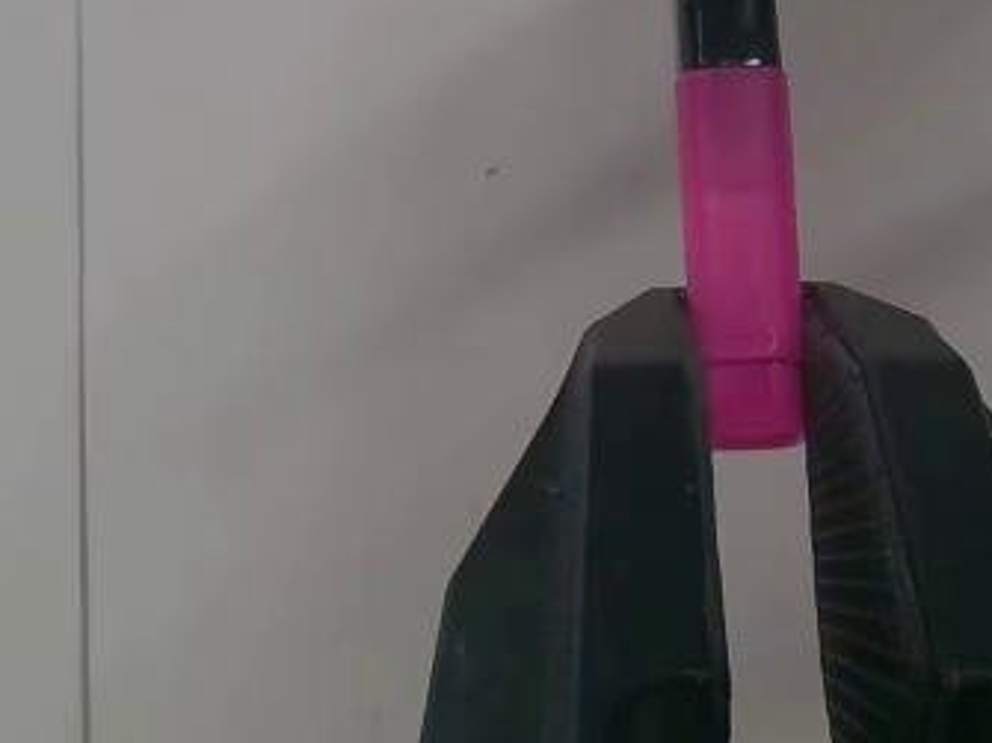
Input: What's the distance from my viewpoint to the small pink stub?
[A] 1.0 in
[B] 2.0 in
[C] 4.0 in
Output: C
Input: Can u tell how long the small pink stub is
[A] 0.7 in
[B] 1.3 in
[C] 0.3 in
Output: B
